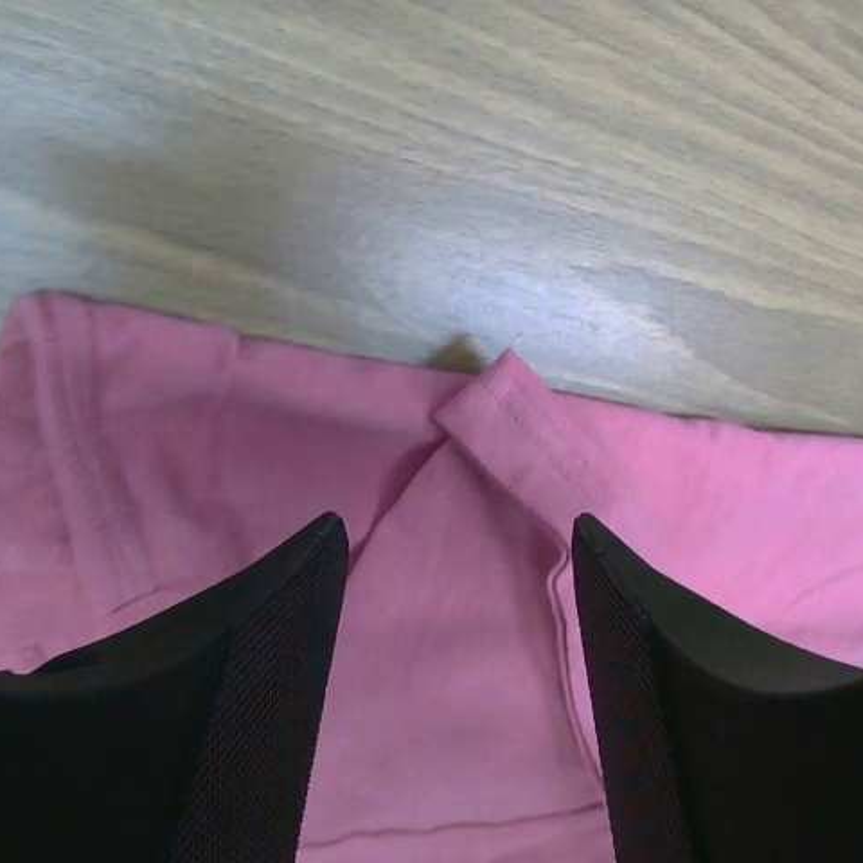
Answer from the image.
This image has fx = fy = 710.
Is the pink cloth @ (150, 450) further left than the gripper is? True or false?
True.
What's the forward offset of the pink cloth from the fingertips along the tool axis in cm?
2 cm.
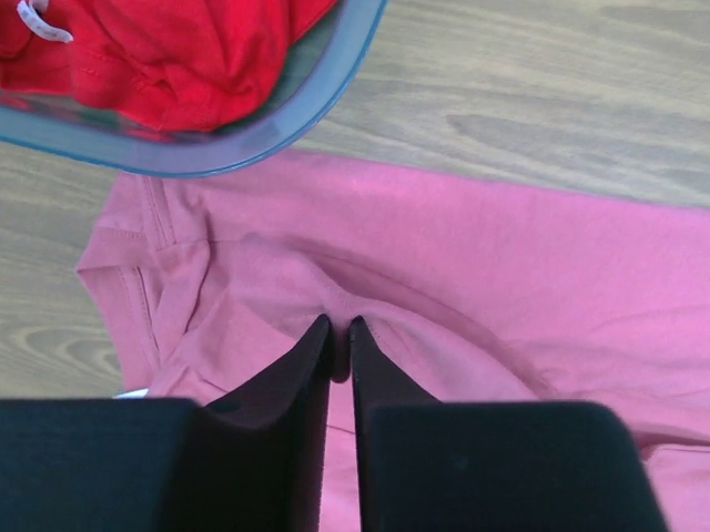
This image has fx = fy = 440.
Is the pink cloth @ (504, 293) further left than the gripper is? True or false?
False.
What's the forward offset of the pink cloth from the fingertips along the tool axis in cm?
6 cm.
